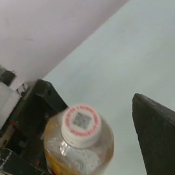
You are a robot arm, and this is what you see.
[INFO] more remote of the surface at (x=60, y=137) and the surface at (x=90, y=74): the surface at (x=90, y=74)
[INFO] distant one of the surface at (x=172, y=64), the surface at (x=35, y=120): the surface at (x=172, y=64)
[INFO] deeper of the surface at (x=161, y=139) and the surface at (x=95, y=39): the surface at (x=95, y=39)
